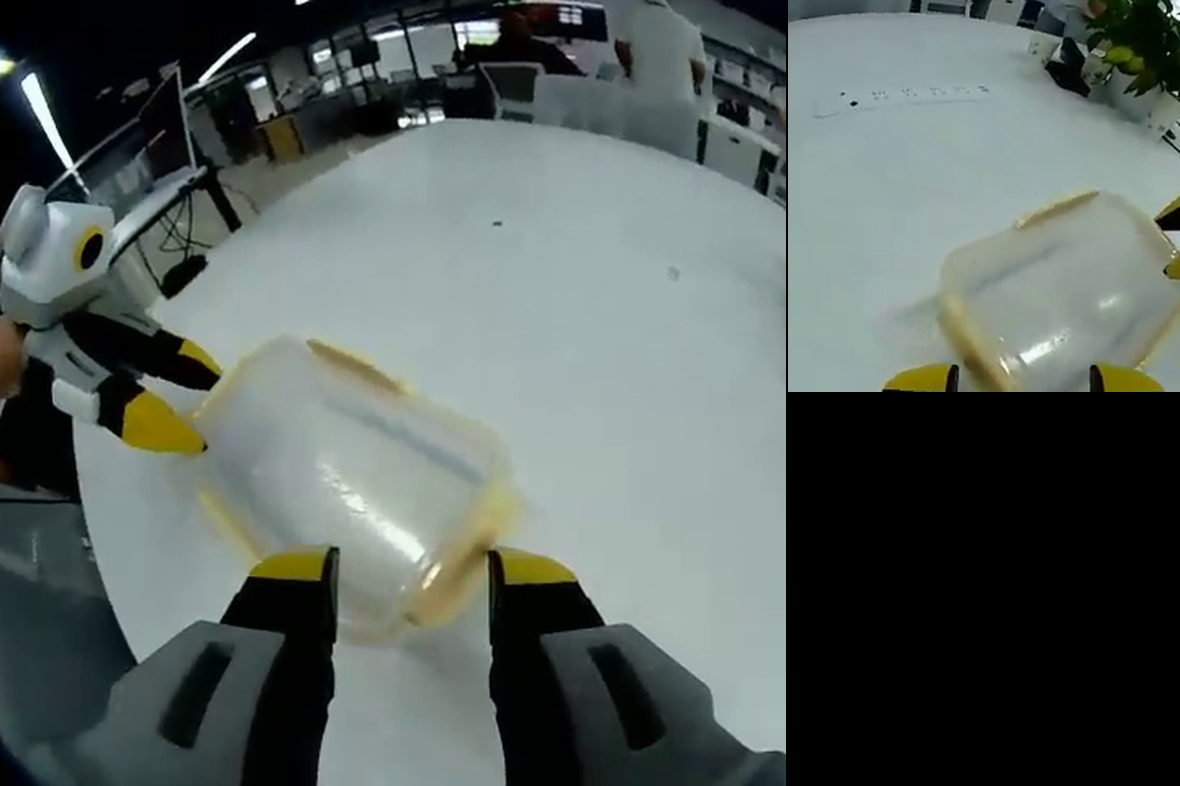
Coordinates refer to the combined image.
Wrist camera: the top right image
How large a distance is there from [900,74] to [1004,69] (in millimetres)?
228

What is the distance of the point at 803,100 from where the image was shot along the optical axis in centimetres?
31.8

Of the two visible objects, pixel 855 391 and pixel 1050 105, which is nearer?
pixel 855 391

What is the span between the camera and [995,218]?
0.26 meters

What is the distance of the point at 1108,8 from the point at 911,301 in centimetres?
66.1

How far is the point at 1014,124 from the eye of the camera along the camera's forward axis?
394mm

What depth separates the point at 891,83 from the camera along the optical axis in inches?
15.41

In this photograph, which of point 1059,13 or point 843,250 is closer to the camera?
point 843,250

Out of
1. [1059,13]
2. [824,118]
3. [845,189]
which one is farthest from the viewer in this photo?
[1059,13]

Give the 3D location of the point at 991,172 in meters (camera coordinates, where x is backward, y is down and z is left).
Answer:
(-0.307, -0.025, -0.008)

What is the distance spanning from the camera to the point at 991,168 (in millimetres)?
311

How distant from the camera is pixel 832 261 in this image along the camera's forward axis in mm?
190

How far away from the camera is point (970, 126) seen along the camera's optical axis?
0.36m

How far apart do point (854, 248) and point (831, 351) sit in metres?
0.08

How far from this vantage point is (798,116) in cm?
29.3

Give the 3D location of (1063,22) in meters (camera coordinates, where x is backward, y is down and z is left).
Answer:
(-1.230, -0.887, -0.356)

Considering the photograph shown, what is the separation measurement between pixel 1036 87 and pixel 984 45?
22.7 centimetres
